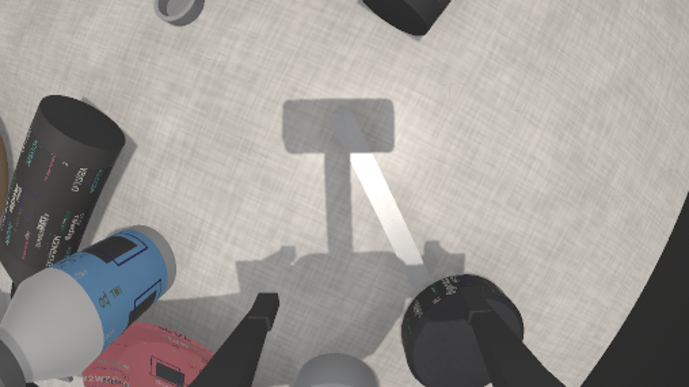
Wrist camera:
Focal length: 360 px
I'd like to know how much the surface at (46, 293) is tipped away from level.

Roughly 65°

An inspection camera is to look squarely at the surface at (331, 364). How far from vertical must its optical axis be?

Roughly 84°

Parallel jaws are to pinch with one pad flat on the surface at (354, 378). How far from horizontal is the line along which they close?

Roughly 5°

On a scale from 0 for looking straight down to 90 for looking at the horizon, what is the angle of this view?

Roughly 9°

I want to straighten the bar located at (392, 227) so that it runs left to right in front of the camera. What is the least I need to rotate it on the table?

Roughly 63°

